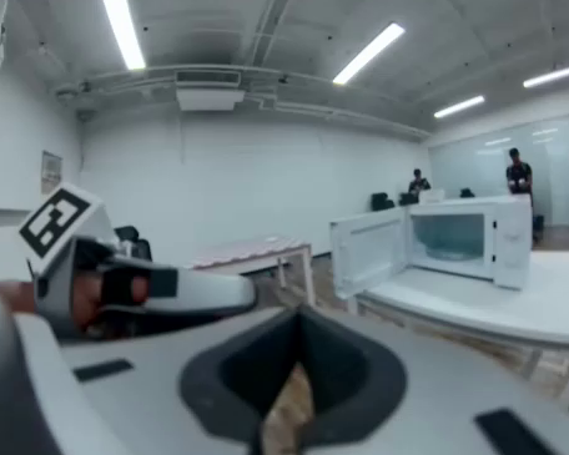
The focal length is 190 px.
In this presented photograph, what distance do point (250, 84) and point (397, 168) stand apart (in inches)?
159.83

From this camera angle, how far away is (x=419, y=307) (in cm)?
42.7

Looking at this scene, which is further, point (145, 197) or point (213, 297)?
point (145, 197)

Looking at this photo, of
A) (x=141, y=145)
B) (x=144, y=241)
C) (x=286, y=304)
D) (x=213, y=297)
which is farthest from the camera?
(x=141, y=145)

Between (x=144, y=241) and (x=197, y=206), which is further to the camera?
(x=197, y=206)

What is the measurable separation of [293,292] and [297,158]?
2405 mm

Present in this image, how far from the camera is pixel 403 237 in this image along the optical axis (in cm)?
65.5

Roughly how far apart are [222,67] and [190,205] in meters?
2.073

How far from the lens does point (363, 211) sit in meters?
3.944

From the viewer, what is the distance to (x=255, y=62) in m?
2.494

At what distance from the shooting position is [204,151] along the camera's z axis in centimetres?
288.7

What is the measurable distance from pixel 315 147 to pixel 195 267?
125.91 inches

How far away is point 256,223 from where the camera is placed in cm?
320.4

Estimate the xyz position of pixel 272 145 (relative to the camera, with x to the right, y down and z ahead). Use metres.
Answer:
(-0.230, -1.510, 3.272)

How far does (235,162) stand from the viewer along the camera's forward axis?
3062 millimetres

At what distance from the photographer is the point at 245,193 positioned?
3.132 metres

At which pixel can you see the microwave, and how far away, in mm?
(469, 239), 593 mm

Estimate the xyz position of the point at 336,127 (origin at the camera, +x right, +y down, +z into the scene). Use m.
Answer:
(1.125, -2.200, 3.726)
